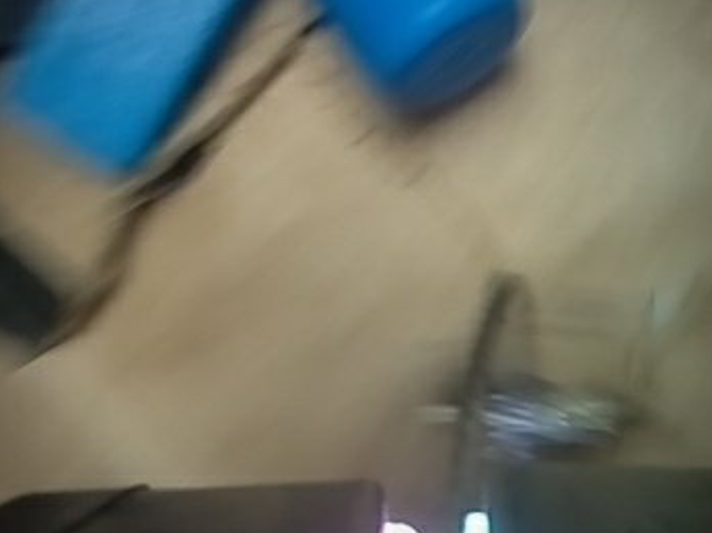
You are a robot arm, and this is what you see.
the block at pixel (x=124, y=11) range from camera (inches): 5.5
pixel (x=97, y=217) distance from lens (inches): 6.4
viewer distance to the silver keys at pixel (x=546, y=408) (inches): 5.9
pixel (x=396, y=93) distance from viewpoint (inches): 5.0
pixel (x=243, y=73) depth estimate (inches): 6.1
